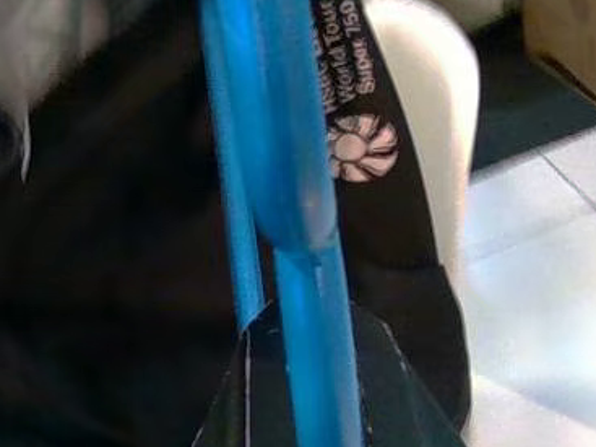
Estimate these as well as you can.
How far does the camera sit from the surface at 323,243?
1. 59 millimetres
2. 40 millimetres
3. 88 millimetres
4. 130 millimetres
1
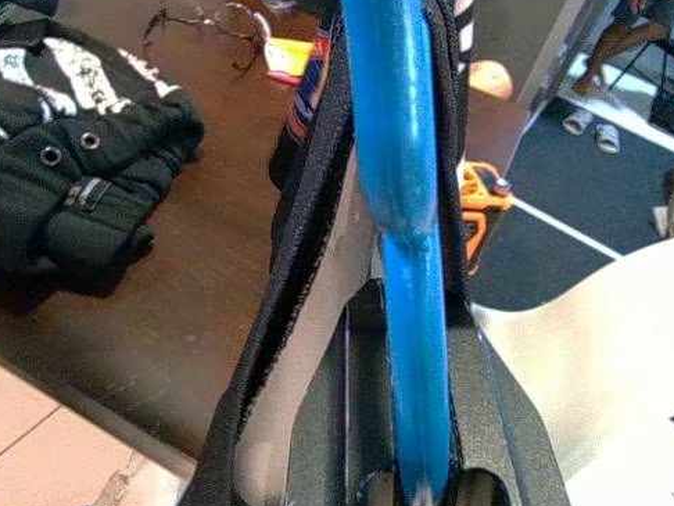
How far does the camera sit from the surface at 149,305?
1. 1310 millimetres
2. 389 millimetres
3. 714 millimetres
2
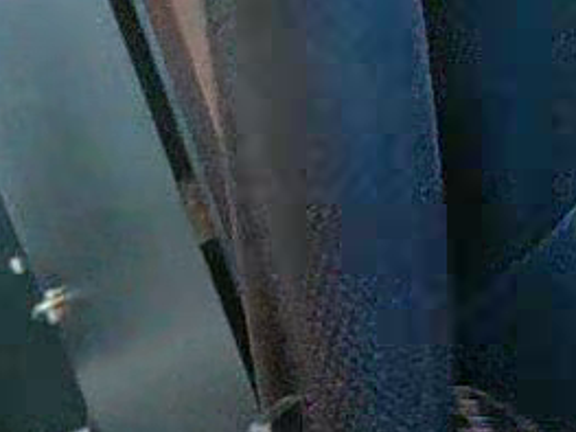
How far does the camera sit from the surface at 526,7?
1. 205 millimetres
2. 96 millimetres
2
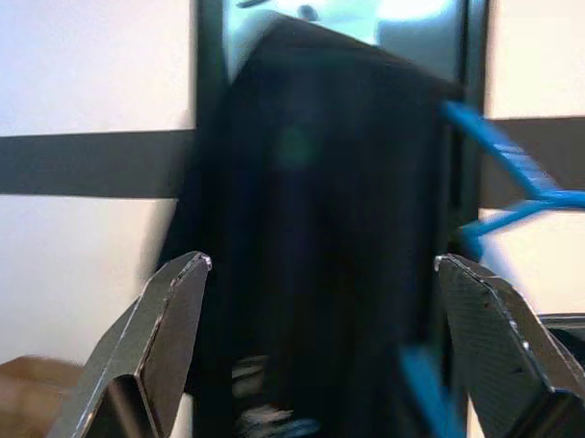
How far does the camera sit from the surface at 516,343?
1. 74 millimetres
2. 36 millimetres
1
